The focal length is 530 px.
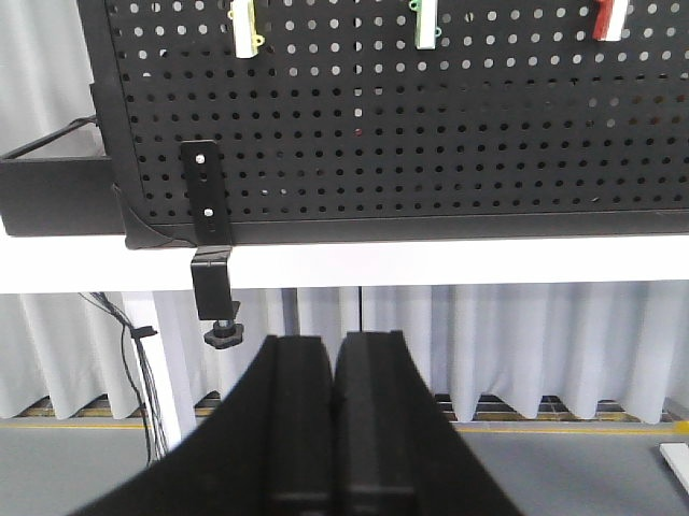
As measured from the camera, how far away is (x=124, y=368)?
4.624ft

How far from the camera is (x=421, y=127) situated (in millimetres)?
415

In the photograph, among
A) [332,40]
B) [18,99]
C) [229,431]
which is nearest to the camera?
[229,431]

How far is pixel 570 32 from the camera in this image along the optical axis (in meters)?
0.382

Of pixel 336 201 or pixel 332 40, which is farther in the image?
pixel 336 201

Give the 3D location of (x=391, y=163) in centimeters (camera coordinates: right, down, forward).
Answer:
(4.6, -5.8, 42.4)

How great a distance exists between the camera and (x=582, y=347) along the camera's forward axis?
1.318m

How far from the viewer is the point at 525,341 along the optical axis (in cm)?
131.3

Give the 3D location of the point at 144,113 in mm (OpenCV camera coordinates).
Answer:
(-147, -96, 414)

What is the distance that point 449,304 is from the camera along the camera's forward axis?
130.2 centimetres

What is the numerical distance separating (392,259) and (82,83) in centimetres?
102.3

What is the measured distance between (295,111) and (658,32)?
10.55 inches

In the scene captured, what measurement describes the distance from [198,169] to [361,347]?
349 mm

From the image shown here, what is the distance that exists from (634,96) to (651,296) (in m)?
1.039

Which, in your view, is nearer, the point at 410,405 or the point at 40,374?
the point at 410,405

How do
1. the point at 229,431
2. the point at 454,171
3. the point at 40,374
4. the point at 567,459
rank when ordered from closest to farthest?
the point at 229,431
the point at 454,171
the point at 567,459
the point at 40,374

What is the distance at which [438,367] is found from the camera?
1.383 metres

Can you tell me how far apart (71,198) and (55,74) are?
824mm

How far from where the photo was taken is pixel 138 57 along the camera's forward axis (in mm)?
397

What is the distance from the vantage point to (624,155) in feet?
1.373

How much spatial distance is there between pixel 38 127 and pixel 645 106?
46.00 inches

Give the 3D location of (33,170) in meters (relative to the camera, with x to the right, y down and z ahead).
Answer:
(-0.262, -0.058, 0.466)

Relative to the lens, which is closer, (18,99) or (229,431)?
(229,431)
